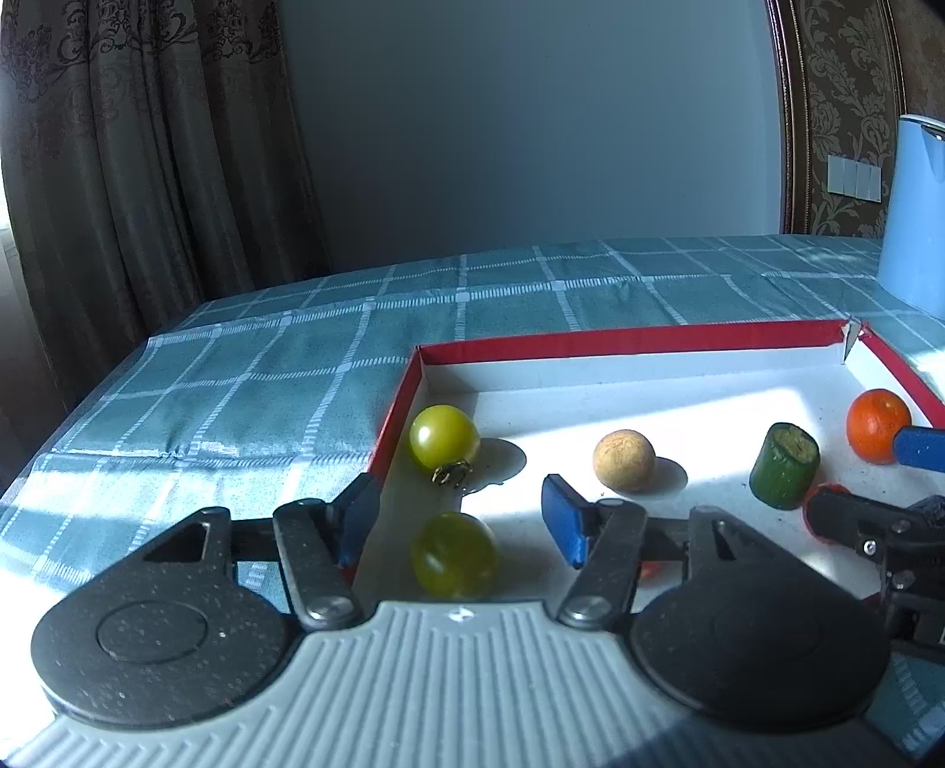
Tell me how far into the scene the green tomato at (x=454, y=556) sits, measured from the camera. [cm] It's about 13.7 cm away.
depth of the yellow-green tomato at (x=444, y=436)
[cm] 20.2 cm, roughly.
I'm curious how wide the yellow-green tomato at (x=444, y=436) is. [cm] 3.2 cm, roughly.
